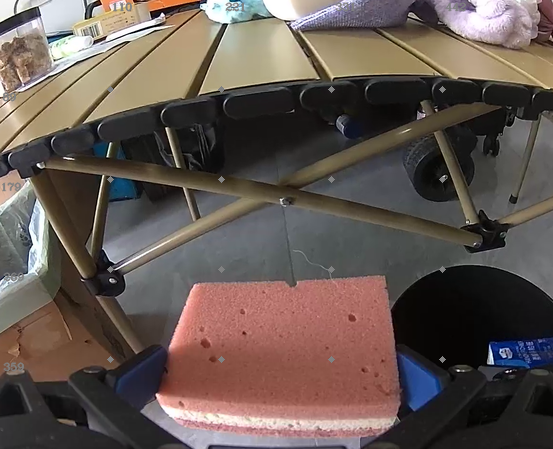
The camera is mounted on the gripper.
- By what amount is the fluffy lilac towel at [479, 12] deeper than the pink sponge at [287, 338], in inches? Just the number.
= 2.6
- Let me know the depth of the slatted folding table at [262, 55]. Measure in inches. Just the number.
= 7.6
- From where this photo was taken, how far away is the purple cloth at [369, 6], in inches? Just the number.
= 8.0
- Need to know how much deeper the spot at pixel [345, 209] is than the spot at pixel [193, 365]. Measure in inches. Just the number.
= 6.4
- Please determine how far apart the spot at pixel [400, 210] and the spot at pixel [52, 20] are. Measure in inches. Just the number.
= 51.7
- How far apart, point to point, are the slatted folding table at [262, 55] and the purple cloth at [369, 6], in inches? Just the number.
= 3.4
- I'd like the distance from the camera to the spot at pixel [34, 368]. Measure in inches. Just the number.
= 13.8
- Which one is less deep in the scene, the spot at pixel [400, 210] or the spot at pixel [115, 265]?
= spot at pixel [115, 265]
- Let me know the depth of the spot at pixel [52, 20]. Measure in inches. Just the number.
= 37.2
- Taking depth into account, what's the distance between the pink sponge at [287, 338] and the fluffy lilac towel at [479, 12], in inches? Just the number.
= 9.7
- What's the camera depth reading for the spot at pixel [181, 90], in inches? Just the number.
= 6.3
